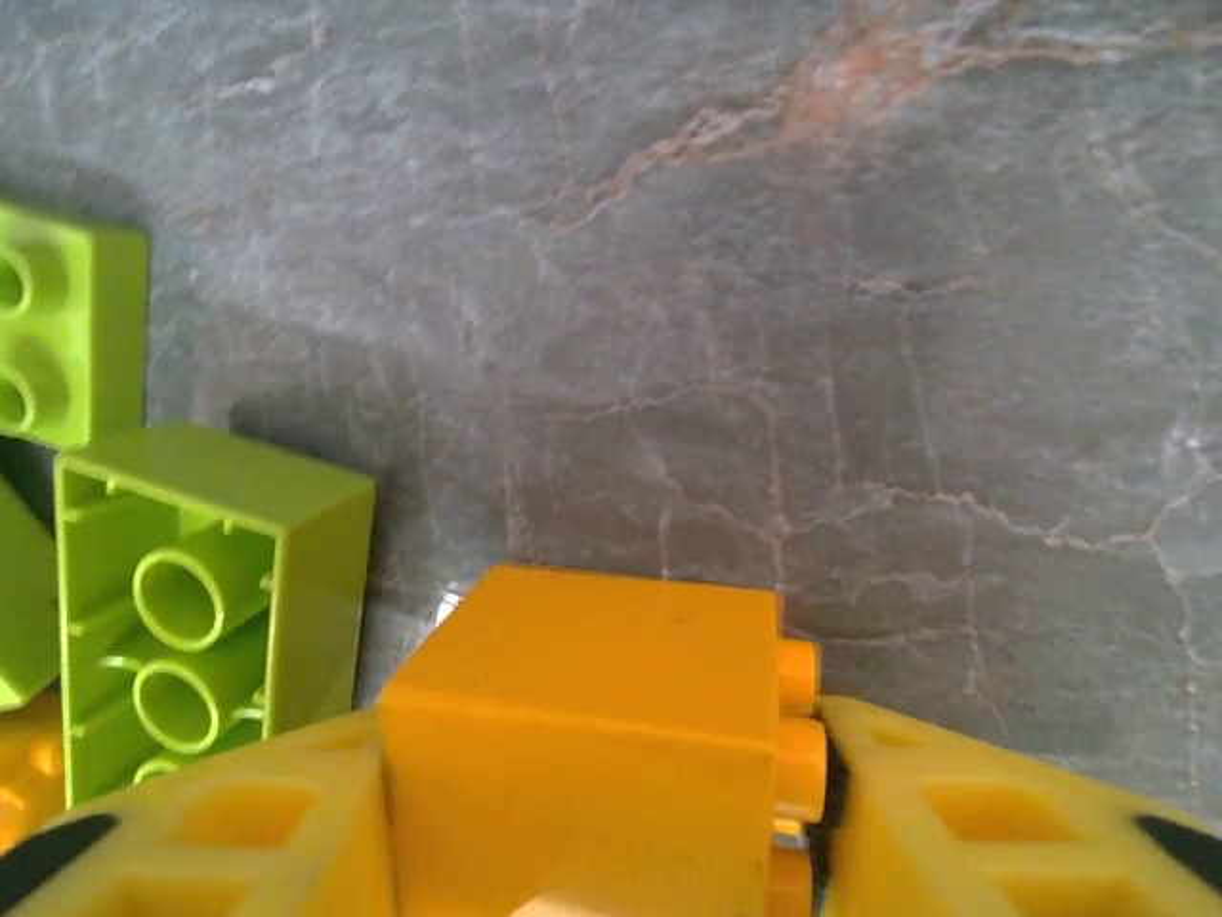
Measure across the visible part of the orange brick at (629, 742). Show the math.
True size ≈ 3.9 cm
Opposite edges: (382, 742), (778, 742)
Apparent size = 778 − 382 = 396 px
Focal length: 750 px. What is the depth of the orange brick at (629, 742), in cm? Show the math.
Depth = focal length × true size / apparent size = 750 × 3.9 / 396 = 7.4 cm
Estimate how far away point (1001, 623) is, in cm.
8.8
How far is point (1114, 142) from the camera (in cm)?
7.3
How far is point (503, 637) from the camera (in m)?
0.083
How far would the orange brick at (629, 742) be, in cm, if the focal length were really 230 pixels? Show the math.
Depth = focal length × true size / apparent size = 230 × 3.9 / 396 = 2.3 cm
